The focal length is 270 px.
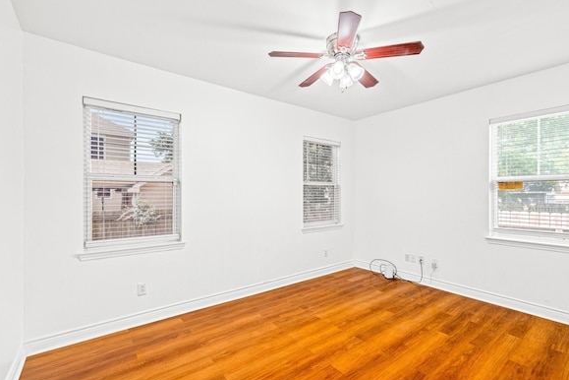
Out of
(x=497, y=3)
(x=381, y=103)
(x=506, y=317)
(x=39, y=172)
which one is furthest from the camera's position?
(x=381, y=103)

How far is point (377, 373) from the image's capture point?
193 centimetres

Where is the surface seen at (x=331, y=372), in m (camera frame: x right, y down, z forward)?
(0.34, 1.32, 1.95)

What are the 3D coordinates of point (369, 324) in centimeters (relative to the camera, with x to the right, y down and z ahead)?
(83, 132, 264)

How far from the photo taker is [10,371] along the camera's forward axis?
188 cm

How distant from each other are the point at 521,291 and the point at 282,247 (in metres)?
2.79

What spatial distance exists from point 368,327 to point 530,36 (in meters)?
2.87

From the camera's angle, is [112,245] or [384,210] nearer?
[112,245]

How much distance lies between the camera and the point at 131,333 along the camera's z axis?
8.37 ft

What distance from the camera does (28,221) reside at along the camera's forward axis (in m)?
2.23

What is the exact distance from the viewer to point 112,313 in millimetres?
2577

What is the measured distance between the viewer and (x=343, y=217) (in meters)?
4.57

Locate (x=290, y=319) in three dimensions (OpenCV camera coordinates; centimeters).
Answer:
(6, 132, 278)

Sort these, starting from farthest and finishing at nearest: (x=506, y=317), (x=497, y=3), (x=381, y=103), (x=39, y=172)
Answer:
1. (x=381, y=103)
2. (x=506, y=317)
3. (x=39, y=172)
4. (x=497, y=3)

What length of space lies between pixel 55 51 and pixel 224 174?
5.87 feet

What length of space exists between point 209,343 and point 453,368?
6.35 ft

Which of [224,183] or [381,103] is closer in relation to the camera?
[224,183]

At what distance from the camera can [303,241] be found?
403 cm

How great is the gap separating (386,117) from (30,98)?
164 inches

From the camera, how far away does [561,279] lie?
103 inches

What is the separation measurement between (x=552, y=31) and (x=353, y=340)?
9.83ft

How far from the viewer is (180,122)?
2.99 m

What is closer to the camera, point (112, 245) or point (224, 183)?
point (112, 245)
